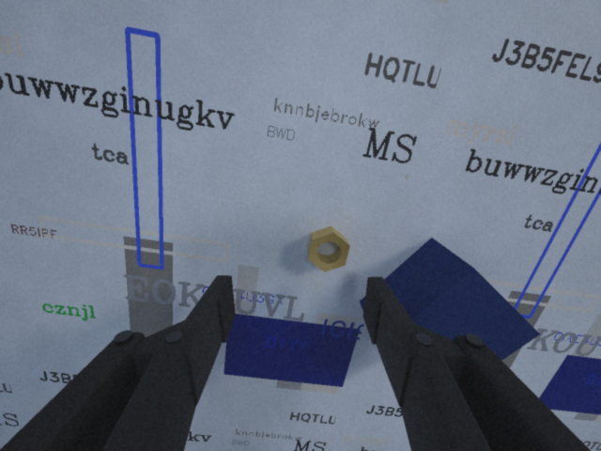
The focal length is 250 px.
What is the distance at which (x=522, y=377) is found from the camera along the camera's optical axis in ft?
0.554

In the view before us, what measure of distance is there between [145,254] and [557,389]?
0.930 ft

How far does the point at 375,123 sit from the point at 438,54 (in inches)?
1.44

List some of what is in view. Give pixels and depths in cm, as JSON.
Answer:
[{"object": "block", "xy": [456, 300], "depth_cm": 10.7}, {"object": "nut", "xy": [332, 257], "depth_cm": 13.2}]

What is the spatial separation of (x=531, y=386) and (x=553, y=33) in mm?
210

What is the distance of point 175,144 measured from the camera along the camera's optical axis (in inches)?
4.60

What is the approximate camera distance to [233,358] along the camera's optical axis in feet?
0.524

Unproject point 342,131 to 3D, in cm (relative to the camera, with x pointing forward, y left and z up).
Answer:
(11.6, -1.9, 4.4)

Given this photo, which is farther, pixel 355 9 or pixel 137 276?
pixel 137 276

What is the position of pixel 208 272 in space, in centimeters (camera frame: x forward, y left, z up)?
(13.9, 5.2, -2.6)

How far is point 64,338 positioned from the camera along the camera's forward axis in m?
0.153

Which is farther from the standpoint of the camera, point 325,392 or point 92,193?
point 325,392

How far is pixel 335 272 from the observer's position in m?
0.140

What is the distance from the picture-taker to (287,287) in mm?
143

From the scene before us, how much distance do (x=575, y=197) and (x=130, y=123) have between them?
0.222 m

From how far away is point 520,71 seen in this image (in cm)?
10.9

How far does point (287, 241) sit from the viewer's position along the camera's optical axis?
13.4cm

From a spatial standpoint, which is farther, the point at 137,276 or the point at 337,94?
the point at 137,276
